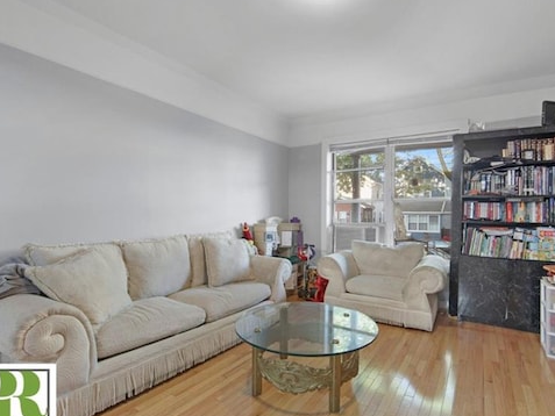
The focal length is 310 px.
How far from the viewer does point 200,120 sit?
3631mm

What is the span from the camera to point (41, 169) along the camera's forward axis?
2.41 m

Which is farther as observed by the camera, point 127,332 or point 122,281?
point 122,281

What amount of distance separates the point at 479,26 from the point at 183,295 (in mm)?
3267

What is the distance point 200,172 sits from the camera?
11.9 ft

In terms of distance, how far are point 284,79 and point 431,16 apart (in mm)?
1641

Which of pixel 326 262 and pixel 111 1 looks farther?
pixel 326 262

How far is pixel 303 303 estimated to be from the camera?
107 inches

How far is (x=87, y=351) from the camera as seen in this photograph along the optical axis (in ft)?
5.86

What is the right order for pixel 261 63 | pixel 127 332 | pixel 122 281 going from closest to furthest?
pixel 127 332 → pixel 122 281 → pixel 261 63

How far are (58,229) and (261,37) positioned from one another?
2.23 m

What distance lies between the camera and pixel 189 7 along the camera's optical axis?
7.60 ft

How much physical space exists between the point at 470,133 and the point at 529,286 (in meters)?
1.68

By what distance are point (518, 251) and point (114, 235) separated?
12.7 ft

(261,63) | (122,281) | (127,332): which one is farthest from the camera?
(261,63)

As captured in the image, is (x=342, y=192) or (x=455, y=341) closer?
(x=455, y=341)

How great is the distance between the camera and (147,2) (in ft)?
7.52

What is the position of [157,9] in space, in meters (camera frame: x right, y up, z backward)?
(-0.88, 1.47, -2.36)

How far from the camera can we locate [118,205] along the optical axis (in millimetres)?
2872

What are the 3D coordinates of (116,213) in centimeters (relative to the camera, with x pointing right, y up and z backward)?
(-141, -5, -286)

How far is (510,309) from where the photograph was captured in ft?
9.76

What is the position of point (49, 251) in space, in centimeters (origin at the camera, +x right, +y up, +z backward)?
(-157, -30, -226)

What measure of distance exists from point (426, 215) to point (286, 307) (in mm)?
2468
